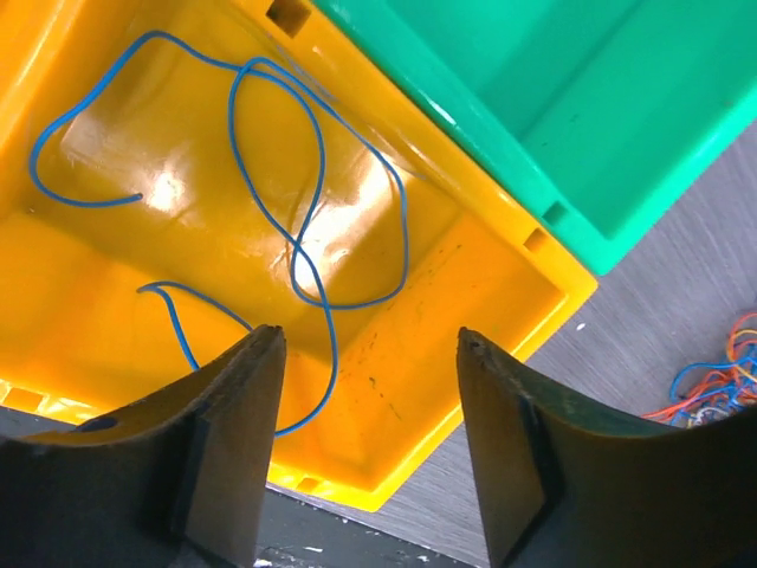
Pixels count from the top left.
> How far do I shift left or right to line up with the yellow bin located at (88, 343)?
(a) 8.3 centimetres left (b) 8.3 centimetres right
(a)
